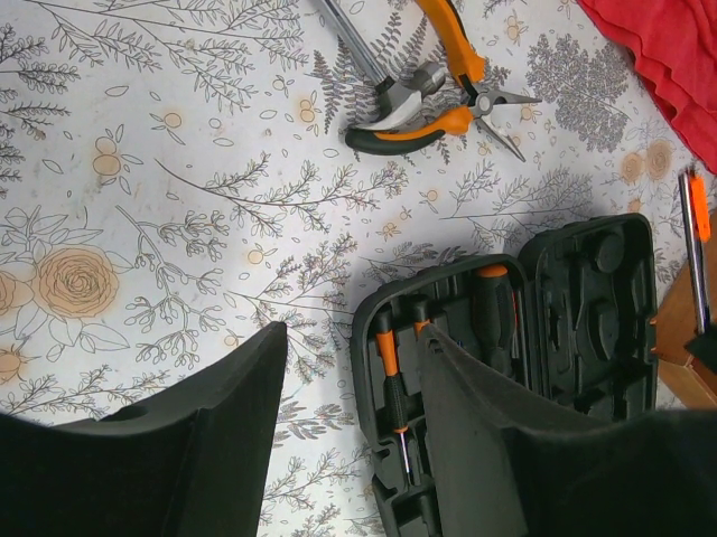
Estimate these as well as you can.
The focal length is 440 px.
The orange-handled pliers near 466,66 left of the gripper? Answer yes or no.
no
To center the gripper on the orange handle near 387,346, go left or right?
right
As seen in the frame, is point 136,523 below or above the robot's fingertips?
below
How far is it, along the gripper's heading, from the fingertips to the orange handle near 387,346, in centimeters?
6.7 cm
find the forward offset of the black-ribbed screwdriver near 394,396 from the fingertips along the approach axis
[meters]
0.045 m
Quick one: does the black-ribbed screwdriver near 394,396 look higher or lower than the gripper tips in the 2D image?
lower
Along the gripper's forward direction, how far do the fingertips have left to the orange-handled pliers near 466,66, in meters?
0.212 m
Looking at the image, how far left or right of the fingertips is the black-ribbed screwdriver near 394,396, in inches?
right 1.1 in
